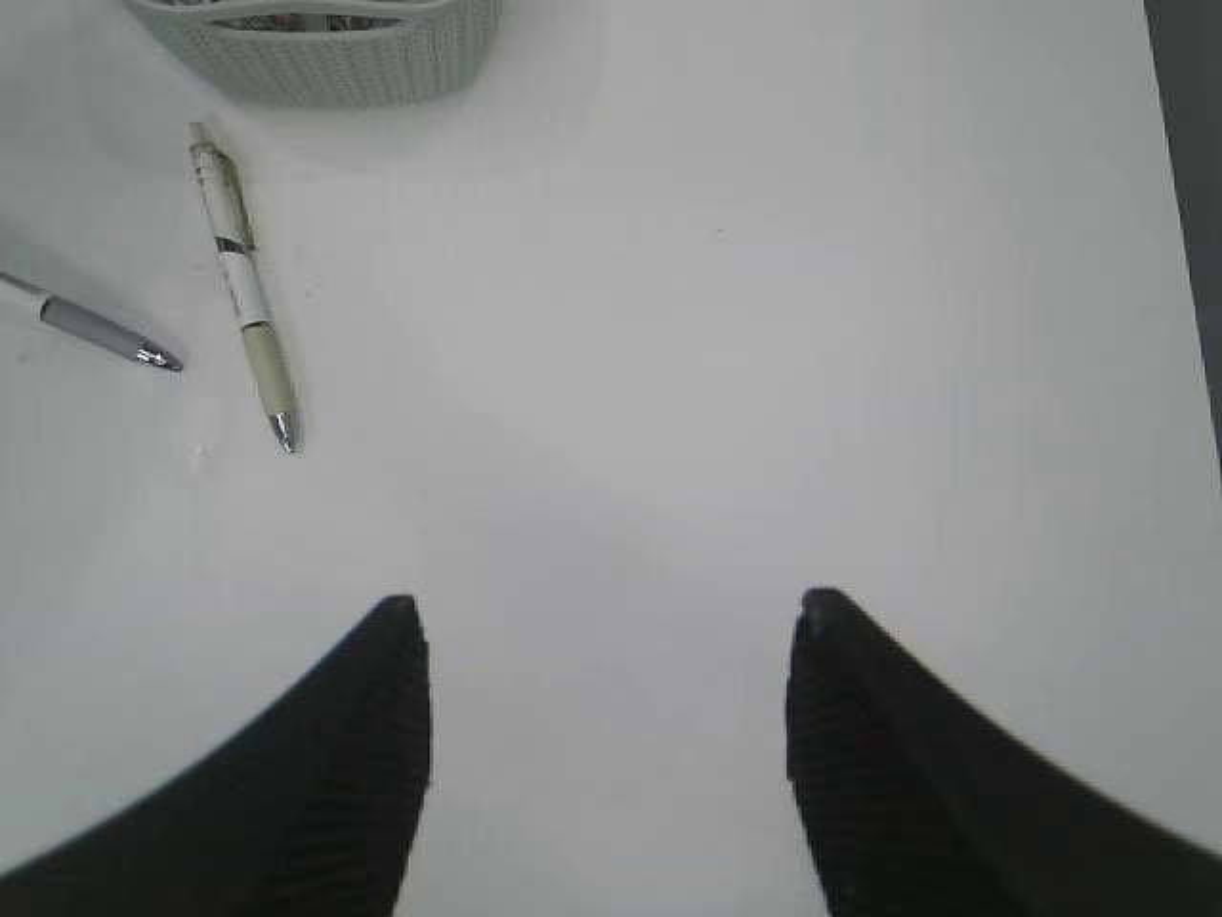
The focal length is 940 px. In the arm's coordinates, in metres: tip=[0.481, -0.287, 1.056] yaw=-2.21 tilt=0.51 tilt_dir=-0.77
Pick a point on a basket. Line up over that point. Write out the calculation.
Basket: at (417, 58)
Going straight down, the gripper lands at: (547, 531)
Offset right in the image ≈ -0.052 m
Offset up in the image ≈ 0.188 m
Image right, in the arm's axes = (cos(yaw), sin(yaw)) = (cos(-2.21), sin(-2.21)) = (-0.597, -0.803)
Image up, in the arm's axes = (-sin(yaw), cos(yaw)) = (0.803, -0.597)
Move = offset right * image right + offset up * image up = -0.052 * (-0.597, -0.803) + 0.188 * (0.803, -0.597) = (0.182, -0.070) m
New position = tip + move = (0.481, -0.287) + (0.182, -0.070) = (0.663, -0.357) m
Distance to move = sqrt(0.182^2 + (-0.070)^2) = 0.195 m
Lined up already (within 0.02 m)? 0.195 >= 0.02, so no
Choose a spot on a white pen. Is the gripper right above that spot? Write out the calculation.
White pen: at (214, 167)
Going straight down, the gripper lands at: (547, 531)
Offset right in the image ≈ -0.141 m
Offset up in the image ≈ 0.156 m
Image right, in the arm's axes = (cos(yaw), sin(yaw)) = (cos(-2.21), sin(-2.21)) = (-0.597, -0.803)
Image up, in the arm's axes = (-sin(yaw), cos(yaw)) = (0.803, -0.597)
Move = offset right * image right + offset up * image up = -0.141 * (-0.597, -0.803) + 0.156 * (0.803, -0.597) = (0.209, 0.020) m
New position = tip + move = (0.481, -0.287) + (0.209, 0.020) = (0.690, -0.267) m
Distance to move = sqrt(0.209^2 + 0.020^2) = 0.210 m
Lined up (within 0.02 m)? 0.210 >= 0.02, so no
